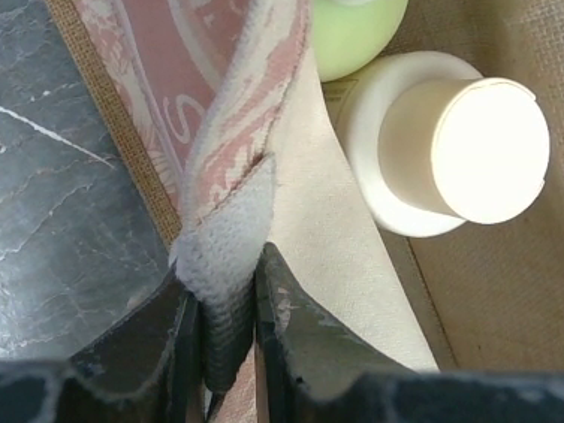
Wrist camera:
distance camera the pump bottle located at column 359, row 30
Answer in a sentence.
Answer: Relative to the camera, the pump bottle located at column 359, row 30 sits at a depth of 7.7 in.
Less than 9 in between the lens and the surface at column 267, row 316?
Answer: yes
Please report the distance between the lens and the surface at column 69, row 236. Answer in a sentence.
Answer: Along the camera's viewing axis, the surface at column 69, row 236 is 11.6 in out.
Camera-to-cream bottle located at column 455, row 141 range? Answer in a sentence.
Answer: The cream bottle located at column 455, row 141 appears at a camera distance of 7.3 in.
Work out how far the cream bottle located at column 455, row 141 is from the pump bottle located at column 359, row 30. Answer in a sentence.
Answer: The distance from the cream bottle located at column 455, row 141 to the pump bottle located at column 359, row 30 is 1.9 in.
